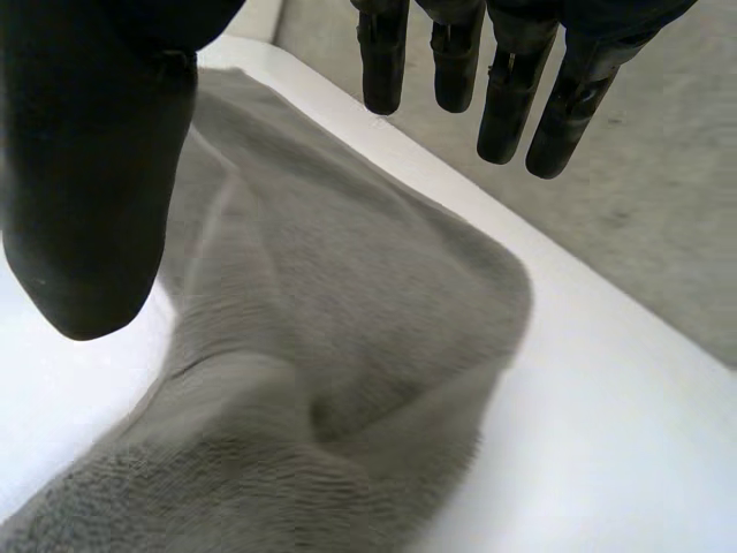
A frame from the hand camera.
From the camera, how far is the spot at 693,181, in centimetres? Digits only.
51.8

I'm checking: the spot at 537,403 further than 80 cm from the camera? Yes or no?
No.

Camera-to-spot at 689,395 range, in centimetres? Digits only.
43.2

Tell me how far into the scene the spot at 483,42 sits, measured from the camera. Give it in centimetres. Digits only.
66.3

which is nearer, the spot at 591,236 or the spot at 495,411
spot at 495,411

